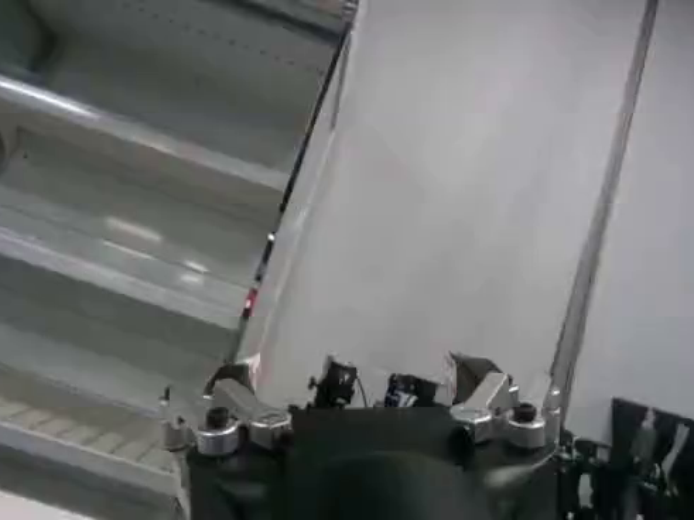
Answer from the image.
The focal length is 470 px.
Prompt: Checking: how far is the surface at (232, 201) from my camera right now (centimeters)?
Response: roughly 144.8 centimeters

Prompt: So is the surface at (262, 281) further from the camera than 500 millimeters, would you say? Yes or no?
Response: yes

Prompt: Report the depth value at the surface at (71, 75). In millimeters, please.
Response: roughly 1474 millimeters

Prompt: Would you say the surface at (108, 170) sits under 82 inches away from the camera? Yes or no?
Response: yes

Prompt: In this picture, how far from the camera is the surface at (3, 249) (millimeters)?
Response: roughly 984 millimeters

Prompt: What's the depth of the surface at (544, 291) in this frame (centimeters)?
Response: roughly 171.2 centimeters

